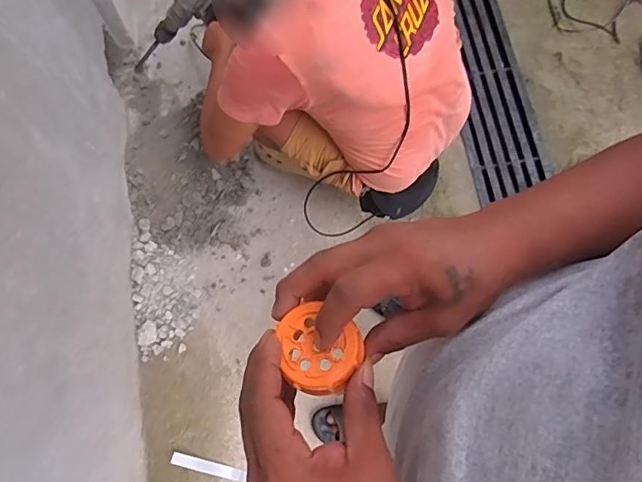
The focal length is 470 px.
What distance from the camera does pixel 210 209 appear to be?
1329mm

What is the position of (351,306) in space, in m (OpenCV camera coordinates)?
(0.017, 0.038, 0.279)

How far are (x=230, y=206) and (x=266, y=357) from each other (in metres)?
1.090

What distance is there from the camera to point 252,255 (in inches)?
52.19

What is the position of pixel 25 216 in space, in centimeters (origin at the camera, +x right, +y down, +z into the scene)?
(-48.8, -4.1, 74.6)

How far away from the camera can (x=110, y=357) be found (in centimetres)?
101.0

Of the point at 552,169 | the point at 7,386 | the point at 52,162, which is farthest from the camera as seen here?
the point at 552,169

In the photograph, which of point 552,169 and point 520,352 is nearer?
point 520,352

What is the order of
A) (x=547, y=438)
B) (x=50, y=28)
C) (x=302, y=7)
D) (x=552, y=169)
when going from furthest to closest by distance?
(x=552, y=169), (x=50, y=28), (x=302, y=7), (x=547, y=438)

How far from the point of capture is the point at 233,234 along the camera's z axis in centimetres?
132.3

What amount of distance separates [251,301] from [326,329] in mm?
1045

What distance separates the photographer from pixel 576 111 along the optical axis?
153.1cm

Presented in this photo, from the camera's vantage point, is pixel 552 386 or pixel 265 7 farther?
pixel 265 7

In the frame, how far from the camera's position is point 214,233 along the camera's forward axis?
1.315m

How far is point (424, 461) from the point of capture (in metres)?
0.296

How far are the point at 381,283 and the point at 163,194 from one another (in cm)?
114.3

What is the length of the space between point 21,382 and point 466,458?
2.199ft

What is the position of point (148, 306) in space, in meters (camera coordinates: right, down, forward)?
(-0.459, 0.170, 1.219)

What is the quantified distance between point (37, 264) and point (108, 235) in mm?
336

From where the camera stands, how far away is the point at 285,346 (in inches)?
12.07

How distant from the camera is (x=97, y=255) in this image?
3.335 feet

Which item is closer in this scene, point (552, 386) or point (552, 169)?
point (552, 386)

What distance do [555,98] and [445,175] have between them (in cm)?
46.5
